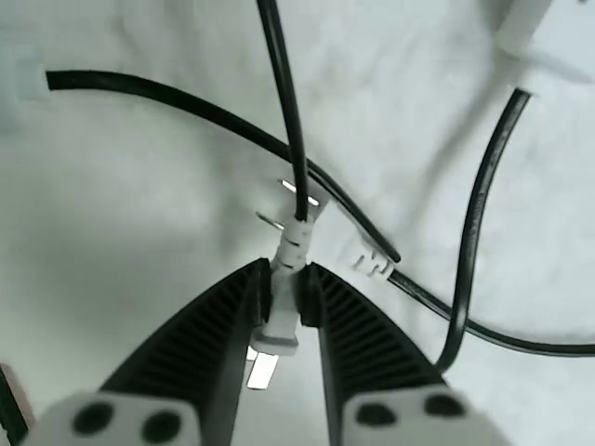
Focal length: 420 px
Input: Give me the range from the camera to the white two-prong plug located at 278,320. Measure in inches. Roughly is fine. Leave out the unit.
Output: 5
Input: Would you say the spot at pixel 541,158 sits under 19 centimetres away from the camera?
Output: Yep
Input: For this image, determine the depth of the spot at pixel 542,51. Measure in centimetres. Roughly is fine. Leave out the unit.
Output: 11
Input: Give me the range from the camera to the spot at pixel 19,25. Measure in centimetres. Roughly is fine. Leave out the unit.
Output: 13
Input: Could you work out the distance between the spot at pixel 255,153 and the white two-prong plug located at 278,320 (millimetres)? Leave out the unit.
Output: 55
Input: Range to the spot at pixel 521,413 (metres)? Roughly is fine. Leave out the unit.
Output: 0.18
